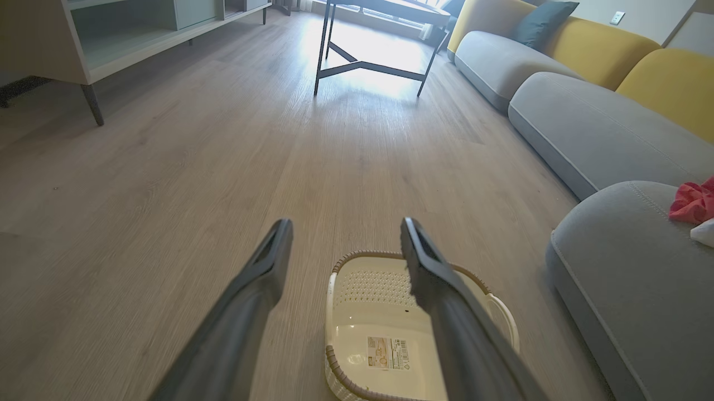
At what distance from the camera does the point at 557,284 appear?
68.5 centimeters.

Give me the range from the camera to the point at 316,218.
76.5 centimeters.

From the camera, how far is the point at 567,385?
54.2 centimeters.

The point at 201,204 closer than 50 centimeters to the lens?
No.

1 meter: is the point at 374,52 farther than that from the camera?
Yes.

